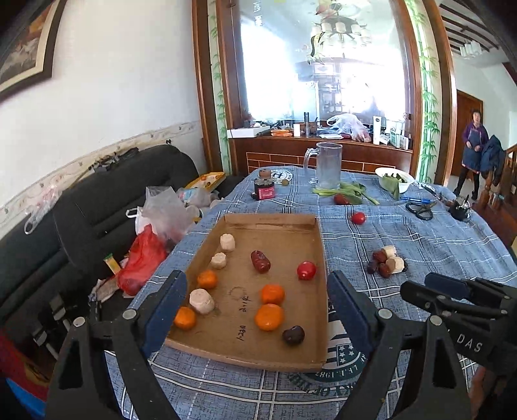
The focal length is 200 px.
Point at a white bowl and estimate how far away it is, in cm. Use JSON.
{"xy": [381, 171], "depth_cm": 60.3}
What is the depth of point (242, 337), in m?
0.219
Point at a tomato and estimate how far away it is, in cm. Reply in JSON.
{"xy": [306, 270], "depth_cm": 28.6}
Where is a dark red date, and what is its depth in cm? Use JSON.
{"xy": [261, 263], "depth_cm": 31.0}
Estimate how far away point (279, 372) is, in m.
0.175
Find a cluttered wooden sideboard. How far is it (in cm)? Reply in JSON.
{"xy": [252, 153], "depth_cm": 128.7}
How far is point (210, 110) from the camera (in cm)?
135.7
